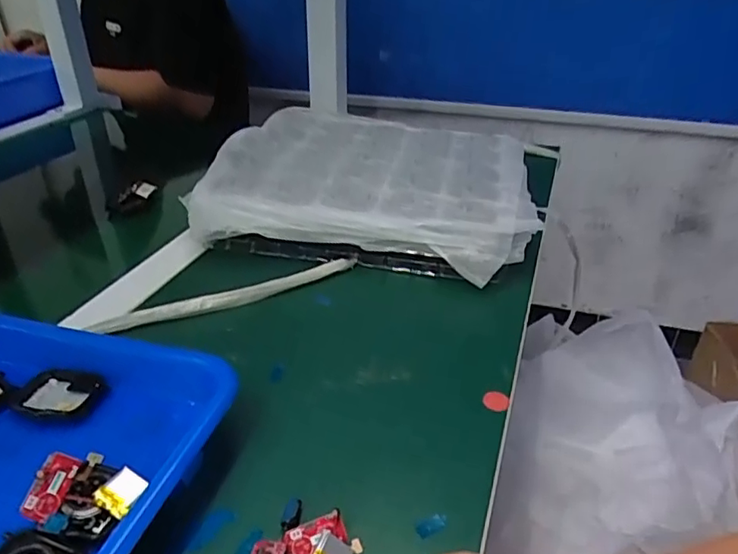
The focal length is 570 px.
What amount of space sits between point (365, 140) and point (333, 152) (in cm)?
4.5

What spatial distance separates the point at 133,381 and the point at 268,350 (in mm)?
97

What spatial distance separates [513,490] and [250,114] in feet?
3.06

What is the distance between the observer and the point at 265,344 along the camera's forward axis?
0.41 meters

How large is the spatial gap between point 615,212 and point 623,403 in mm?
507

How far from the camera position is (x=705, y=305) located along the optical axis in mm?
1155

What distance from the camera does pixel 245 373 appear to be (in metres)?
0.39

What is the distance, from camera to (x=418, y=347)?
43.3 cm

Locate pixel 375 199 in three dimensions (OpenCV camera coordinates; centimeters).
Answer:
(0.5, -6.8, 49.9)

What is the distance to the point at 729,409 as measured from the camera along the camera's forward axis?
0.65m

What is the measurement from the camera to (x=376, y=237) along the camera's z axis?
1.543 ft

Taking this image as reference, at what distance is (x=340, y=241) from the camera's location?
0.48 m

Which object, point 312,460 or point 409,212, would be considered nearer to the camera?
point 312,460

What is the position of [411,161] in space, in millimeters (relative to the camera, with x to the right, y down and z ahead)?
(41, -111, 547)

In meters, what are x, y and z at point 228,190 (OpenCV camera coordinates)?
(-0.125, -0.077, 0.507)

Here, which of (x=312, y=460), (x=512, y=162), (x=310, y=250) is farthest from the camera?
(x=512, y=162)

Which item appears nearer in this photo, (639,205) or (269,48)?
(639,205)

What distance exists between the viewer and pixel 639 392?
612 mm

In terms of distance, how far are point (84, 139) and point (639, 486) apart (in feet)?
2.98

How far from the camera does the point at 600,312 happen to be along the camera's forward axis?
1192 mm

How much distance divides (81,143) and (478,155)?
0.68m

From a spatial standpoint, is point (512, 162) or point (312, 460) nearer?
point (312, 460)

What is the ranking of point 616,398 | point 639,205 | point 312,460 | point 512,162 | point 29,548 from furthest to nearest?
1. point 639,205
2. point 616,398
3. point 512,162
4. point 312,460
5. point 29,548
